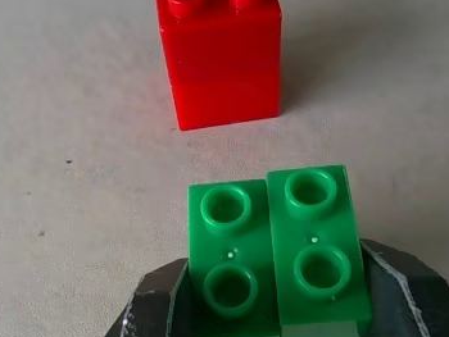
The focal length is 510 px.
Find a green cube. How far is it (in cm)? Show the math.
Pixel: (323, 304)
Opposite edges: (275, 264), (360, 257)
Span in the image = sqrt((360 - 275)**2 + (264 - 257)**2) = 85 px
Real span ~ 1.6 cm
Distance = focal length * real span / span in the image = 510 * 1.6 / 85 = 9.6 cm
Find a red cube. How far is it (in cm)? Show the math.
Pixel: (218, 7)
Opposite edges: (162, 40), (280, 23)
Span in the image = sqrt((280 - 162)**2 + (40 - 23)**2) = 119 px
Real span ~ 3.0 cm
Distance = focal length * real span / span in the image = 510 * 3.0 / 119 = 12.9 cm
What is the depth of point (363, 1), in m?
0.18
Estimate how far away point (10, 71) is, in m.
0.17
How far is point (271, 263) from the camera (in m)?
0.10
